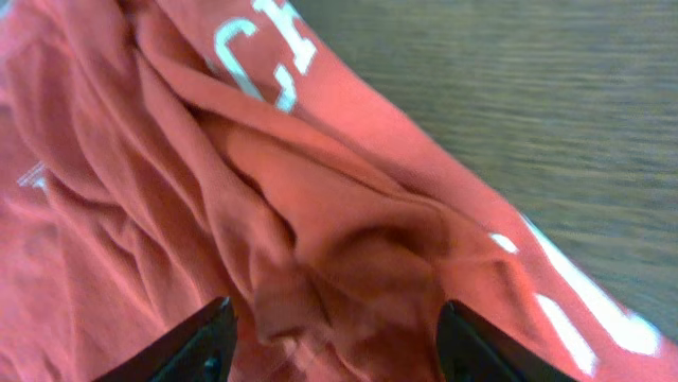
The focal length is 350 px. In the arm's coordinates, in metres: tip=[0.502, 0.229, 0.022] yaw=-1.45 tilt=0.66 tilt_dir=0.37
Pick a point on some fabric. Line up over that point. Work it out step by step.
Fabric: at (194, 192)
Where the gripper would land: (337, 314)
Gap right in the image ≈ -0.049 m
Gap up in the image ≈ 0.037 m
Image right, in the arm's axes = (cos(yaw), sin(yaw)) = (cos(-1.45), sin(-1.45)) = (0.121, -0.993)
Image up, in the arm's axes = (-sin(yaw), cos(yaw)) = (0.993, 0.121)
Move = gap right × image right + gap up × image up = -0.049 × (0.121, -0.993) + 0.037 × (0.993, 0.121) = (0.031, 0.053) m
New position = tip + move = (0.502, 0.229) + (0.031, 0.053) = (0.533, 0.282) m
Distance to move = √(0.031² + 0.053²) = 0.061 m
Already lined up (within 0.02 m)? 0.061 ≥ 0.02, so no
